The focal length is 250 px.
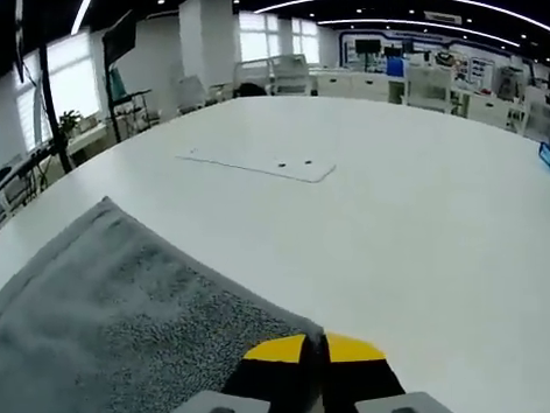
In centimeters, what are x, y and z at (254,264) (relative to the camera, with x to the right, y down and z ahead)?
(-1.5, 4.2, 17.6)

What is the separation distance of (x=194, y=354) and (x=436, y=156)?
1.249 ft

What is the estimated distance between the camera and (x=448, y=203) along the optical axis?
0.21 metres

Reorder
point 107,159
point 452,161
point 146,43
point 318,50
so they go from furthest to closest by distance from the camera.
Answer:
1. point 318,50
2. point 146,43
3. point 107,159
4. point 452,161

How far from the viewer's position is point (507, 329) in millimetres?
87

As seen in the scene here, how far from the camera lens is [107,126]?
179.1cm

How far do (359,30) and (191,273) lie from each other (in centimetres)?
740.3

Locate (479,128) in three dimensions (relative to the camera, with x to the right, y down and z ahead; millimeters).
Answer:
(524, -222, 461)

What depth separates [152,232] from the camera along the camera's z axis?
22.7 cm

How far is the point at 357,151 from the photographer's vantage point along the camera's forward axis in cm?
33.8

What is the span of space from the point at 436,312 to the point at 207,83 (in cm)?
451.6

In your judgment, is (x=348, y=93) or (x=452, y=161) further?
(x=348, y=93)

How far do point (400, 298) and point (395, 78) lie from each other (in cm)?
274.1

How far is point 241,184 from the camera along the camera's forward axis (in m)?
0.29

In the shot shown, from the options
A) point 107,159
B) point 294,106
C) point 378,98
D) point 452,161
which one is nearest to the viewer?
point 452,161

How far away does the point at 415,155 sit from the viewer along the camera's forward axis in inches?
12.39

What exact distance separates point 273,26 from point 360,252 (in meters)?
6.83

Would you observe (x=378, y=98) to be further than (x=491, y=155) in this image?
Yes

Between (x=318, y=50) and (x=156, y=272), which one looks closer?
(x=156, y=272)

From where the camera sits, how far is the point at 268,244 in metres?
0.19

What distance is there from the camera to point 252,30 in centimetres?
478.8

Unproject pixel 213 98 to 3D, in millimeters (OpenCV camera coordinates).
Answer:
(-989, -1683, 3531)

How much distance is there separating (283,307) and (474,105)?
8.155ft
